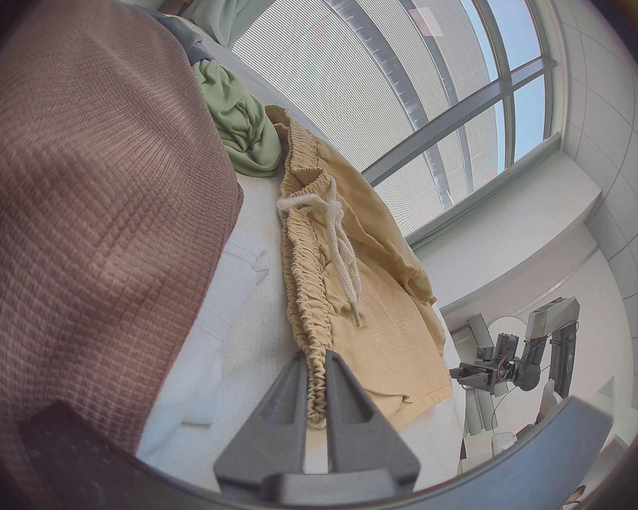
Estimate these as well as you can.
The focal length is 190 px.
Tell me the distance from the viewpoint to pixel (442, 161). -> Depth: 1.359 m.
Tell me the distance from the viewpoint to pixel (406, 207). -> Depth: 1.740 m.
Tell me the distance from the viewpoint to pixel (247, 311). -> Depth: 0.081 m.
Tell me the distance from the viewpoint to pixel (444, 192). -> Depth: 1.657 m.
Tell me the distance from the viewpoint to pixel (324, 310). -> Depth: 0.100 m.
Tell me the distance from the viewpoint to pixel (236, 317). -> Depth: 0.066 m.
